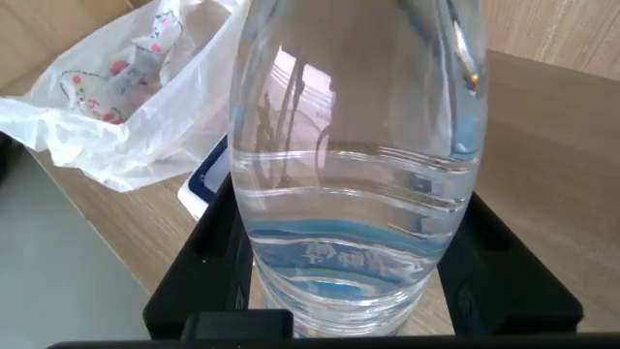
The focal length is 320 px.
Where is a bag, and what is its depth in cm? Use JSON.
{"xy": [123, 108], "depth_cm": 48.4}
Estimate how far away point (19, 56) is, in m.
0.616
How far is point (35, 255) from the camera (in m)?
1.262
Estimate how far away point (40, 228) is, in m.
1.295
